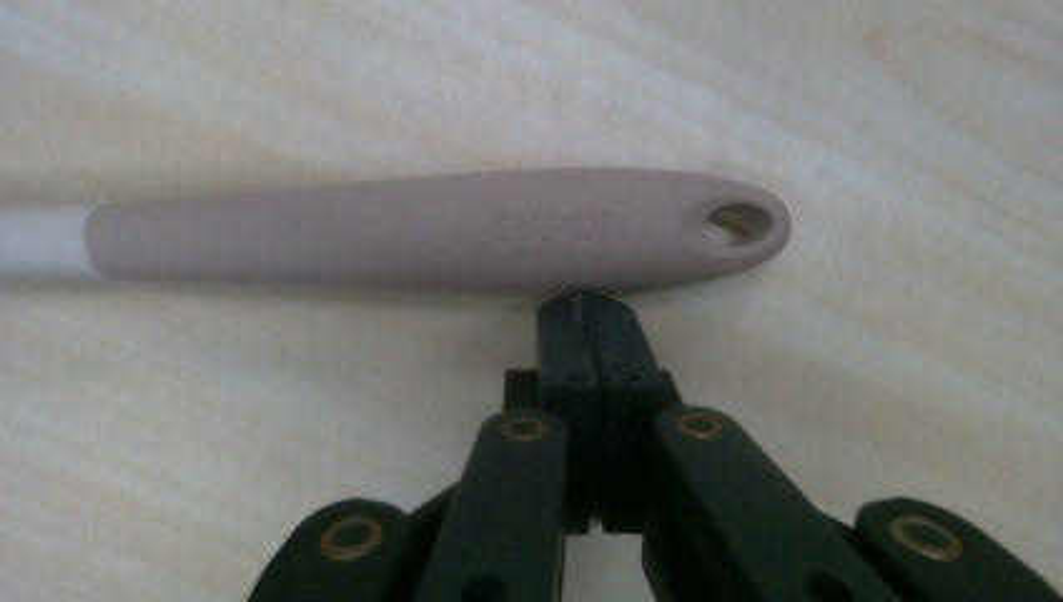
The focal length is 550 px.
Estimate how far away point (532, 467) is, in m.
0.06
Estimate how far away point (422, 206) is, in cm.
8.6
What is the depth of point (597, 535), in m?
0.12
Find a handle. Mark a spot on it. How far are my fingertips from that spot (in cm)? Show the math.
Where the fingertips would meet: at (573, 332), depth ≈ 11.2 cm
Handle: at (437, 232), depth ≈ 8.6 cm
Ahead = object depth - fingertip depth = 8.6 - 11.2 = -2.6 cm
Right of the fingertips ≈ -2.3 cm
Down from the fingertips ≈ -1.7 cm
Straight-line distance = √(ahead² + right² + down²) = √((-2.6)² + (-2.3)² + (-1.7)²) = 3.9 cm
